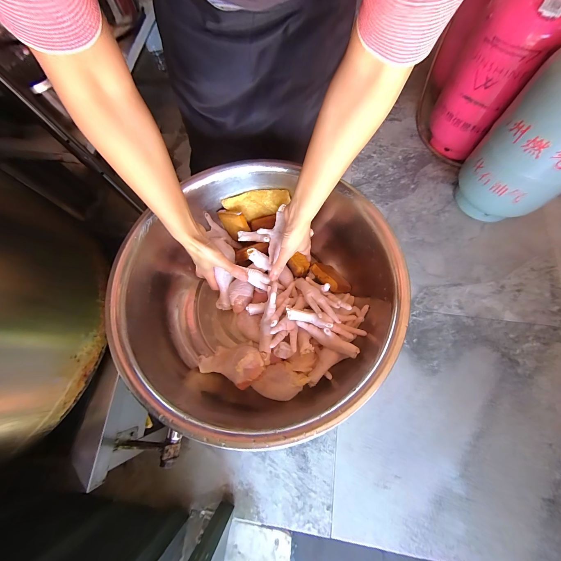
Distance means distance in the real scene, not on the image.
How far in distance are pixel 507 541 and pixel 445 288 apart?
0.755 m

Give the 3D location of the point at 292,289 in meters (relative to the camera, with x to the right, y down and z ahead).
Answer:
(0.022, 0.017, 0.471)

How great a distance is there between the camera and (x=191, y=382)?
0.432 meters

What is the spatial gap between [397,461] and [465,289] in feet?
2.155

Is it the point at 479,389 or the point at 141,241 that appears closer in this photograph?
the point at 141,241

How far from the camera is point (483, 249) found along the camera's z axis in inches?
40.54

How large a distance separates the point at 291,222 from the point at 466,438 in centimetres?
93.1

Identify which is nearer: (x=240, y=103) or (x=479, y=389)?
(x=240, y=103)

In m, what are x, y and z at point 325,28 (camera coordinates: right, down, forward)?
(0.071, -0.397, 0.395)

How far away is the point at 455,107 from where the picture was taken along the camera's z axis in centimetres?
95.7

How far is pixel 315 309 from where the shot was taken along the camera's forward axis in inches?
16.10

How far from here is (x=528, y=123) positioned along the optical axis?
708 mm

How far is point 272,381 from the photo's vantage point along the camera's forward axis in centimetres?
40.8

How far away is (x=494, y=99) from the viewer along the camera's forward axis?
877 mm

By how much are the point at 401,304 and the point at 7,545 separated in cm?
106.7

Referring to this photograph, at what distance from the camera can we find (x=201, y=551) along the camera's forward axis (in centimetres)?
55.4

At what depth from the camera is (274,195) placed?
0.487 meters

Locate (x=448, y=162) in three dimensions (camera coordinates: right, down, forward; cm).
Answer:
(77.3, -54.6, 115.6)

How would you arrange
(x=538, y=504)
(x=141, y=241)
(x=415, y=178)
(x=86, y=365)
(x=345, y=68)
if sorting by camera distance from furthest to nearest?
(x=415, y=178) → (x=538, y=504) → (x=86, y=365) → (x=141, y=241) → (x=345, y=68)

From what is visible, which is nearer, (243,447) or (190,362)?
(243,447)

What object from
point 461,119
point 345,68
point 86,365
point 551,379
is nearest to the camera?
point 345,68

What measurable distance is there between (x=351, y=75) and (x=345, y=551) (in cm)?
112.5

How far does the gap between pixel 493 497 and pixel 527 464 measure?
0.153m
